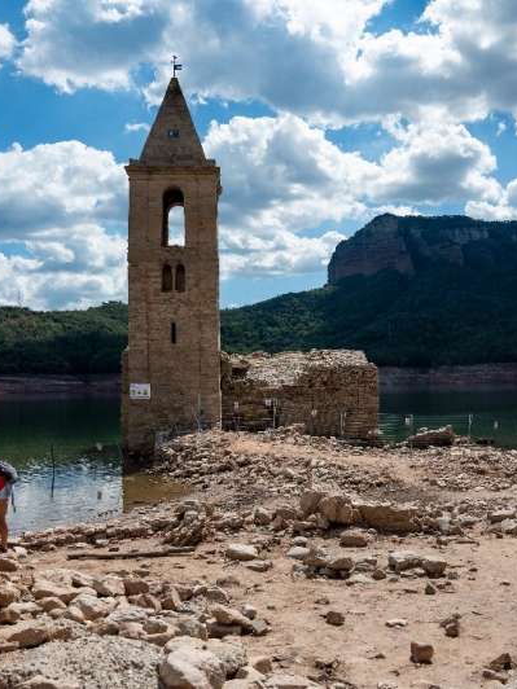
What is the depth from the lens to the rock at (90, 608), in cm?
667.0
